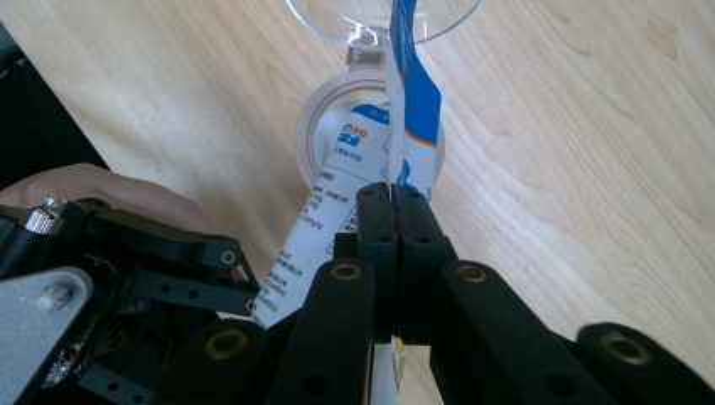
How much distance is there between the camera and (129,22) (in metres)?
0.27

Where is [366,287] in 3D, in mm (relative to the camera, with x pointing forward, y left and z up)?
(68, -2, -16)

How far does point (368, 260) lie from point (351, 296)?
0.02 meters

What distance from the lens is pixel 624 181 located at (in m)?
0.30

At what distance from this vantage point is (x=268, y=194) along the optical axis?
0.28 meters

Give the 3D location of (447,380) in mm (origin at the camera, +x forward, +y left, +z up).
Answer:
(73, -18, -36)

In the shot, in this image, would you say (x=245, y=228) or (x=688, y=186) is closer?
(x=245, y=228)

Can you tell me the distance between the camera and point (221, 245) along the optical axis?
143 mm

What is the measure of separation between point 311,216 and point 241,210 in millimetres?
144

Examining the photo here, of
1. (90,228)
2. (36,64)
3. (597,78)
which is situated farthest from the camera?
(597,78)

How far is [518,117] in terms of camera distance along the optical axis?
29.4 centimetres

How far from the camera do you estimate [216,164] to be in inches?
10.81

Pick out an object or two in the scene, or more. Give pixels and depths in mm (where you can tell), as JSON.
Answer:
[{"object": "clear-lidded round container", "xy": [322, 124]}, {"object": "white-and-blue pouch", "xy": [405, 118], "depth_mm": 132}, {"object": "clear plastic lid", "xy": [380, 17]}]

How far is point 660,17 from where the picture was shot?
304mm

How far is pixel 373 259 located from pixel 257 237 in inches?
8.31

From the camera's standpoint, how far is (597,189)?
0.30 m

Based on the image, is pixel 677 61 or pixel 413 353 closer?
pixel 413 353

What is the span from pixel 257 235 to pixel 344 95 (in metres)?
0.14
